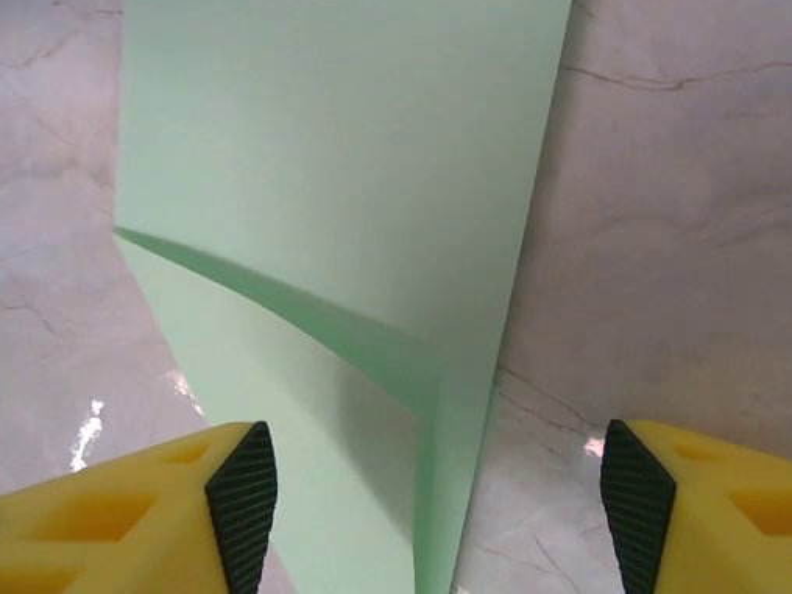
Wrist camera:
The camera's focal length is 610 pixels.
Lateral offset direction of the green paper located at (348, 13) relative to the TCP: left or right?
left

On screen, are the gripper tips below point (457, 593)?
no

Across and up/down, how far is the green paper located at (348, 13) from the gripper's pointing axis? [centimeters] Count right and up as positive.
(-1.6, 5.8)

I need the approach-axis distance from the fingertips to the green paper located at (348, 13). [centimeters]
4.2

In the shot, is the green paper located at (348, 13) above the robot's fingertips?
yes

